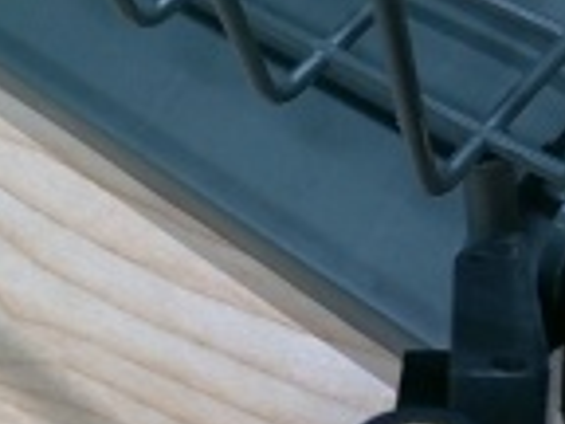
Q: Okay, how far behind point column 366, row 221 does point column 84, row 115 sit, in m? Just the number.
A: 0.043
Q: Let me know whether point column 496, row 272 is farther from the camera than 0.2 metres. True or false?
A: false
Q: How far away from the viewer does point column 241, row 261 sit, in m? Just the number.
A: 0.162
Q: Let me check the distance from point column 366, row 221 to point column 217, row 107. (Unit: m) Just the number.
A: 0.040
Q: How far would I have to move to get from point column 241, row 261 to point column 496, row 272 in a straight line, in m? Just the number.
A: 0.077
